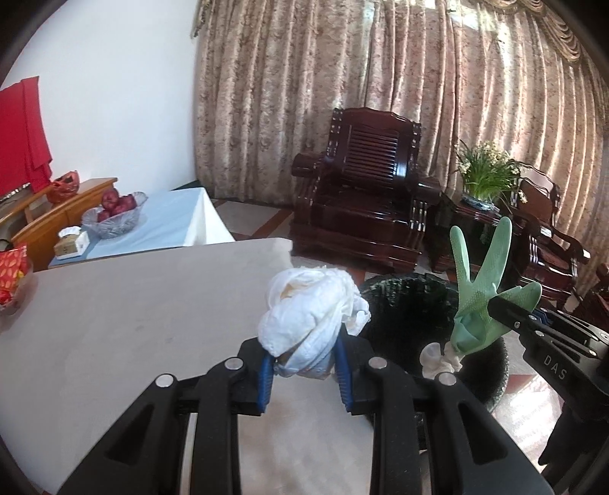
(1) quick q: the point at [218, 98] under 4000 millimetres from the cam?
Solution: Yes
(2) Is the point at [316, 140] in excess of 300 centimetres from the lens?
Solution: No
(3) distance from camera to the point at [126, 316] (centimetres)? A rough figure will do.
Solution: 34 centimetres
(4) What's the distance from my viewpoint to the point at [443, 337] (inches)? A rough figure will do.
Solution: 17 inches
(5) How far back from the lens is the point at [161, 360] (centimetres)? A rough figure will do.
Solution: 29 centimetres
